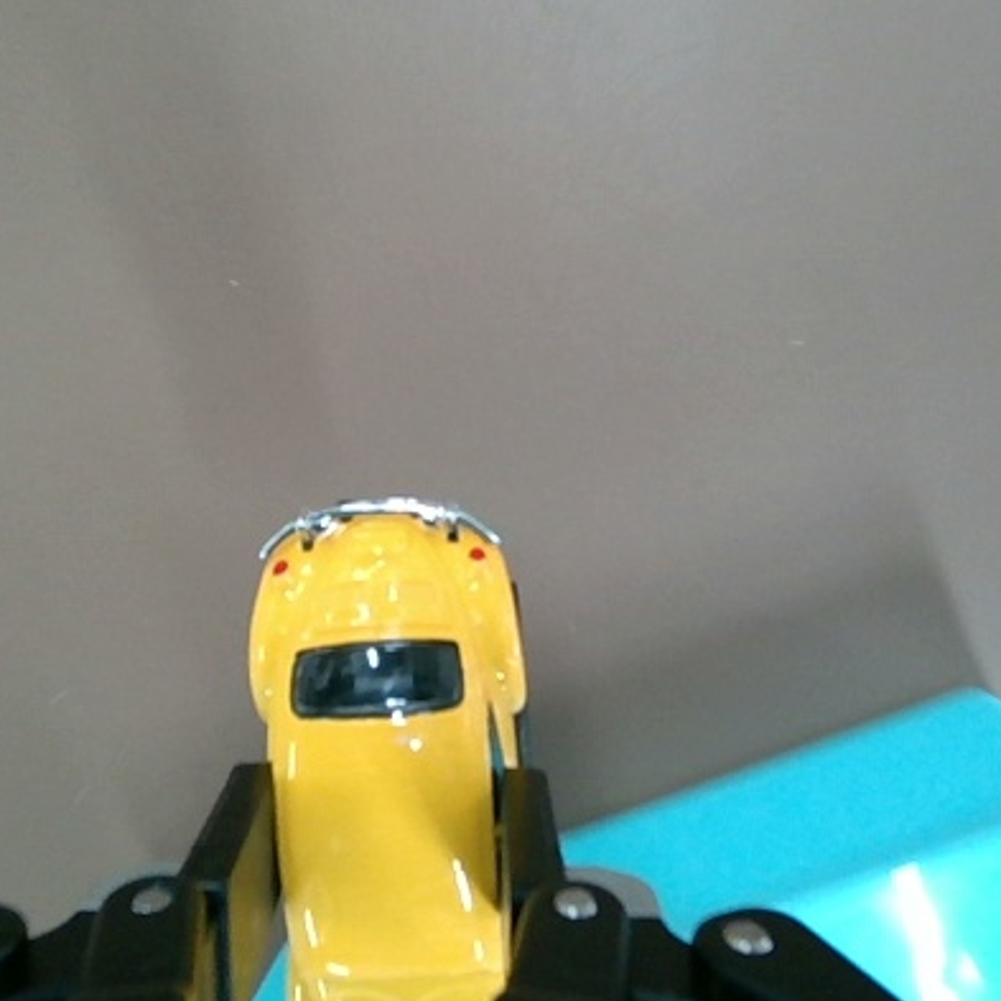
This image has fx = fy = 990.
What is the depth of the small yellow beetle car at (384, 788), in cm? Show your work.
Real size ~ 3.4 cm
Opposite edges: (273, 788), (492, 788)
Apparent size = 492 - 273 = 219 px
Depth = focal length * real size / apparent size = 990 * 3.4 / 219 = 15.4 cm
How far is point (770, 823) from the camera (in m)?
0.318
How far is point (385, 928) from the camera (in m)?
0.152
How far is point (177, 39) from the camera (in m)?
0.345
